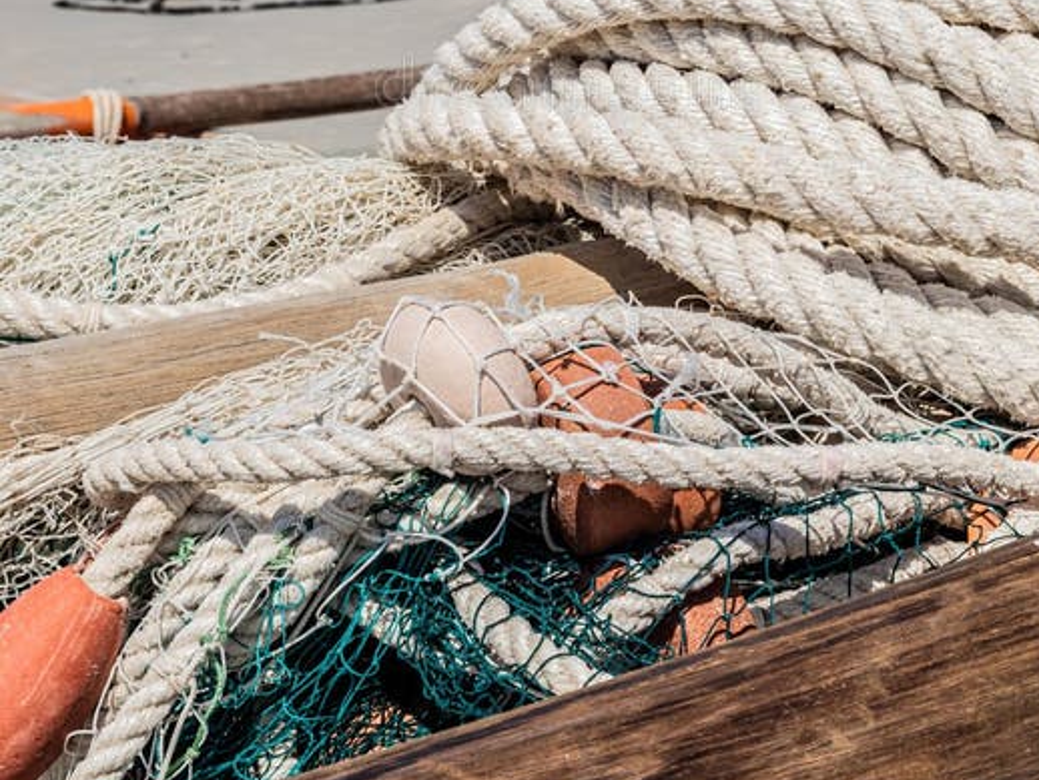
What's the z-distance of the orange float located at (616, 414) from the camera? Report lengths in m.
about 1.92 m
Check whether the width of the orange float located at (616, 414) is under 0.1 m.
nope
